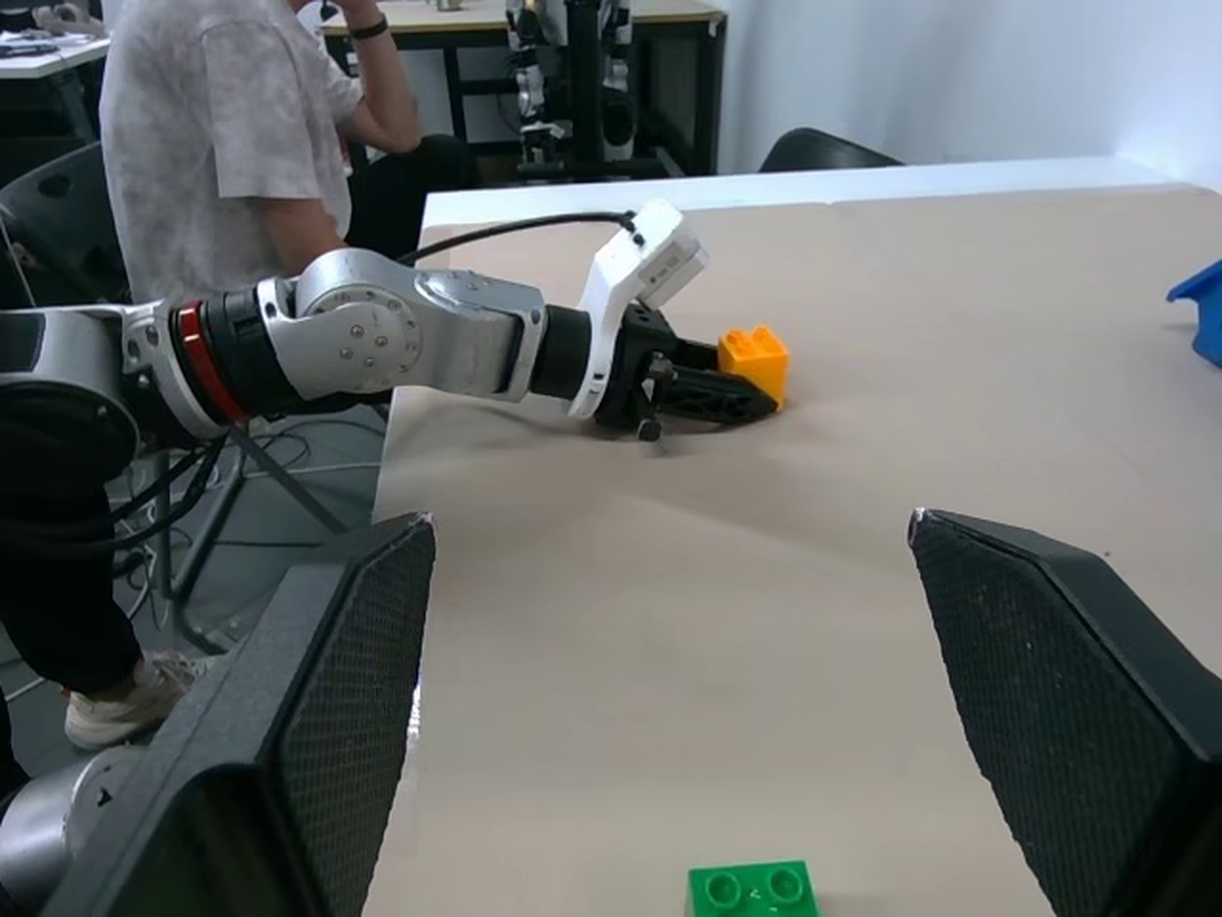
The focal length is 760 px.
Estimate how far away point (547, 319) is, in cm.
37.8
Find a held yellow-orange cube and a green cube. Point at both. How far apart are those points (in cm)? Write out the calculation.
Held yellow-orange cube: at (753, 358), depth ≈ 40.9 cm
Green cube: at (753, 891), depth ≈ 19.0 cm
Offset in the image plane ≈ 16.8 cm
Depth offset = 40.9 - 19.0 = 21.9 cm
Total distance = sqrt(offset in the image plane^2 + depth offset^2) = sqrt(16.8^2 + 21.9^2) = 27.6 cm
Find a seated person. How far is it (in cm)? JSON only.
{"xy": [231, 117], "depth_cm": 88.5}
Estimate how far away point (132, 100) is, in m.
0.89
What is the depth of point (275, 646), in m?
0.07
